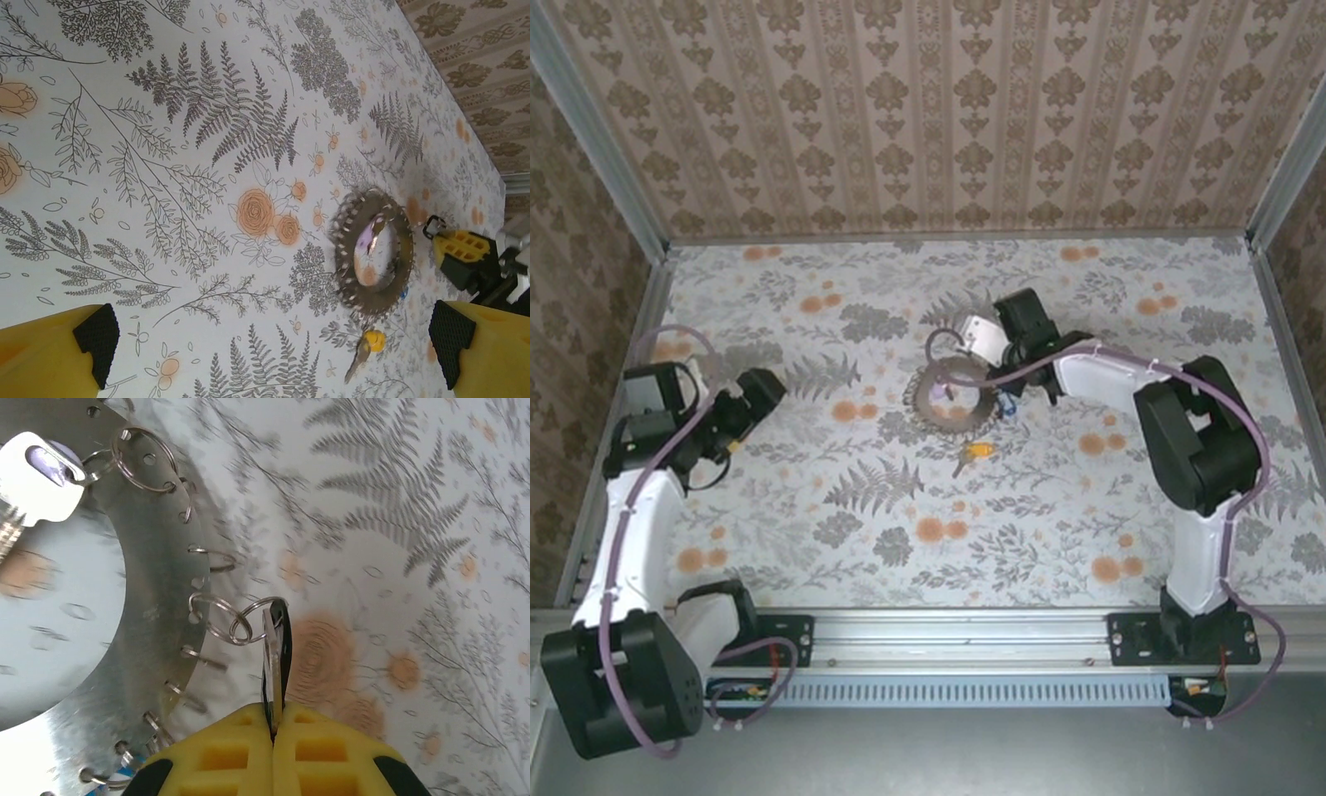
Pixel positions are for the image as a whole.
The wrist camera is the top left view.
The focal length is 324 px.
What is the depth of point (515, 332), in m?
0.071
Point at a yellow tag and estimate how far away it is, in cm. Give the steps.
Position in the image: (374, 340)
Edge pixels: (374, 330), (374, 351)
Size in pixels = 351 - 330 = 21 px
Physical size ≈ 2.6 cm
Distance = focal length * physical size / size in pixels = 324 * 2.6 / 21 = 40.1 cm
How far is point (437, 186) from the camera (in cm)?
53.1
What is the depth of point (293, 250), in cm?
30.1
